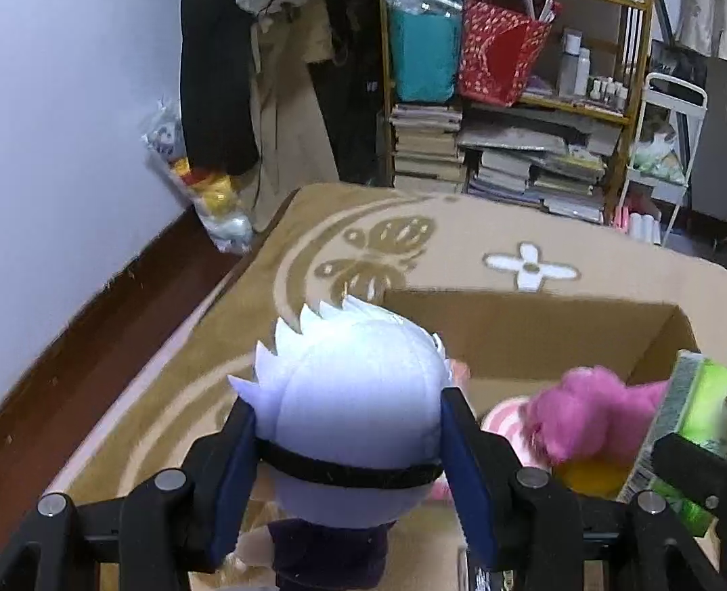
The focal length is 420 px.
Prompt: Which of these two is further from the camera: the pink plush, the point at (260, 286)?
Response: The farther one is the point at (260, 286).

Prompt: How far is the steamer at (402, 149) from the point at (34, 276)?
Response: The camera can't see the steamer from here.

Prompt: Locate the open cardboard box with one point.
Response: (546, 324)

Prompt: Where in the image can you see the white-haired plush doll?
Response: (350, 412)

